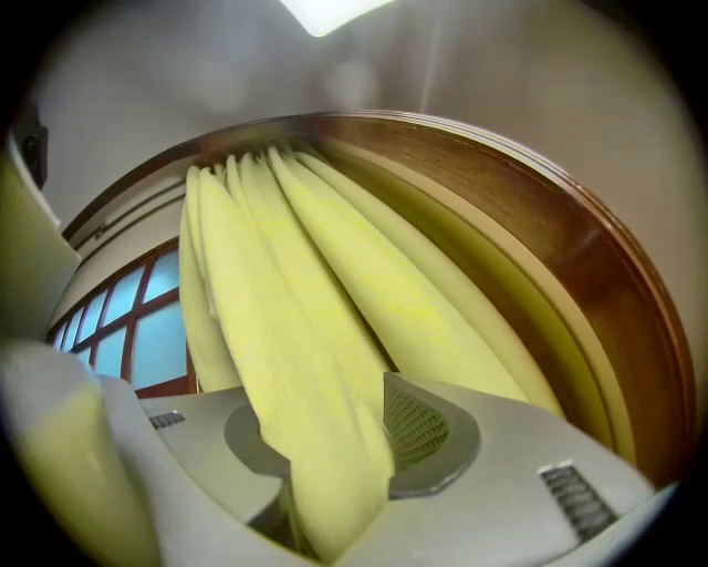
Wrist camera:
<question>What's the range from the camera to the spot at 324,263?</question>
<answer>Roughly 199 millimetres from the viewpoint.</answer>
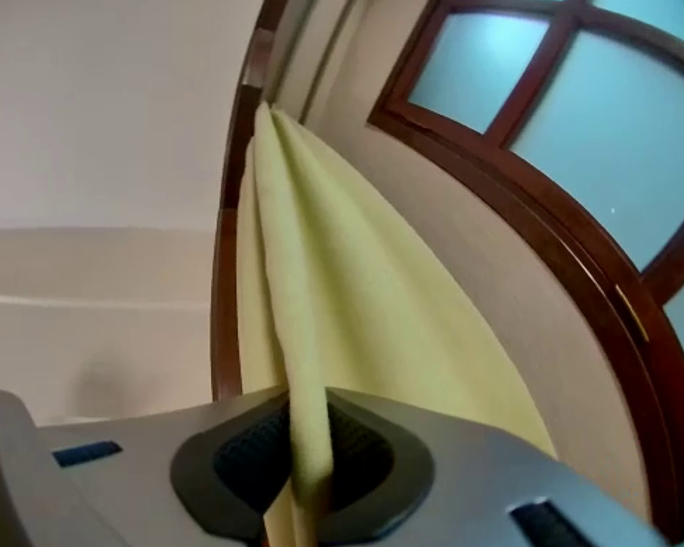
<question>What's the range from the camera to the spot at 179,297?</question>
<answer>Roughly 867 millimetres from the viewpoint.</answer>
